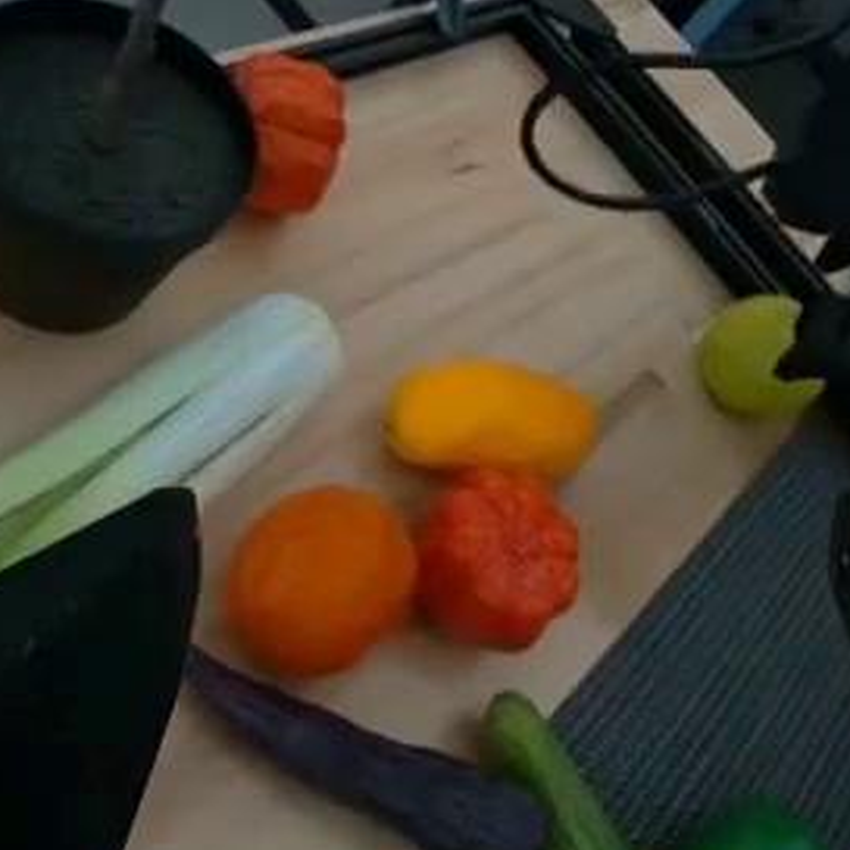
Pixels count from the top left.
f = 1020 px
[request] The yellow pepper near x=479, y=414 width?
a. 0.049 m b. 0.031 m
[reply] a
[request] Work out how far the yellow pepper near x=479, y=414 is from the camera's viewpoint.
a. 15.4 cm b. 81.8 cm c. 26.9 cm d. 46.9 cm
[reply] d
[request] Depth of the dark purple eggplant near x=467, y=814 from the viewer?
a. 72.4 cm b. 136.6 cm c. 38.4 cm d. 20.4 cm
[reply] c
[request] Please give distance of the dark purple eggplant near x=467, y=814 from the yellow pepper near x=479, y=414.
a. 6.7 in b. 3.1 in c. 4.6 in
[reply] a
